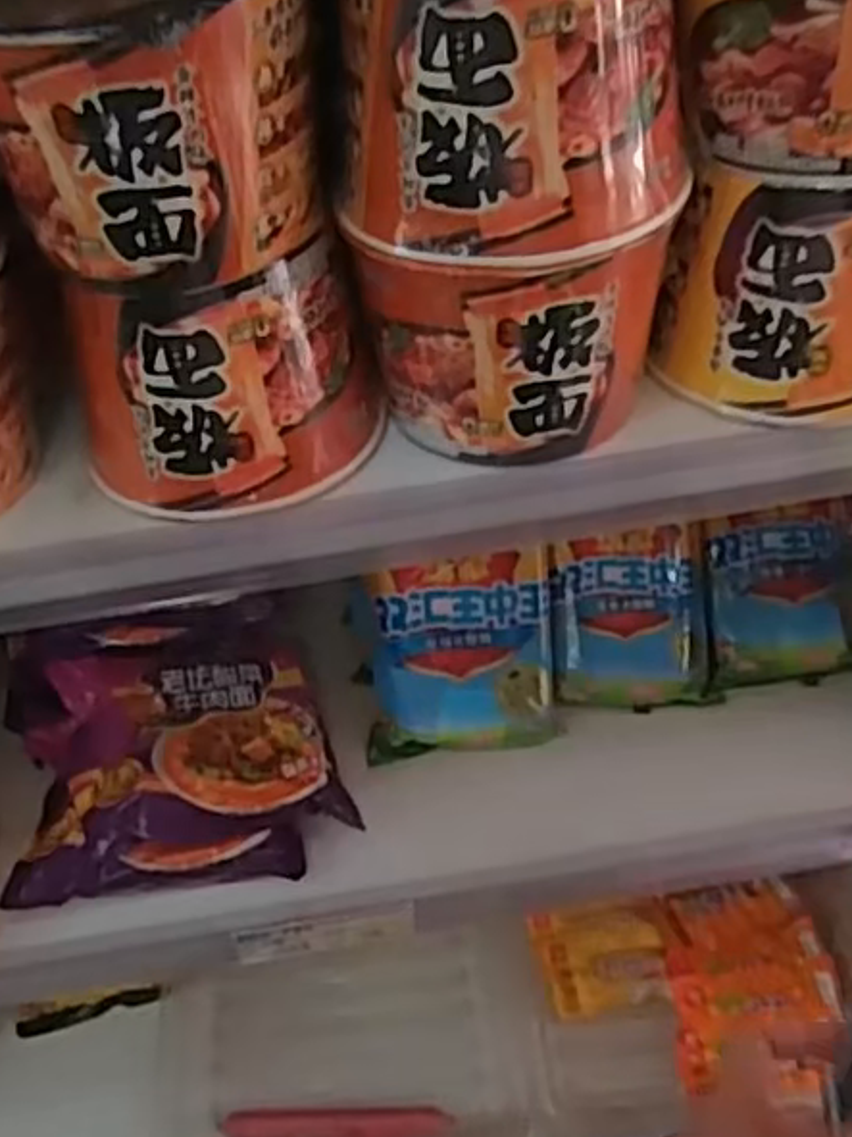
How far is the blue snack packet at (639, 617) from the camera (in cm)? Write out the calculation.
Endpoints: (630, 528), (630, 710)
Actual size ≈ 12.2 cm
Size in pixels = 710 − 528 = 182 px
Focal length ≈ 1130 px
Depth = focal length × actual size ÷ size in pixels = 1130 × 12.2 ÷ 182 = 75.7 cm
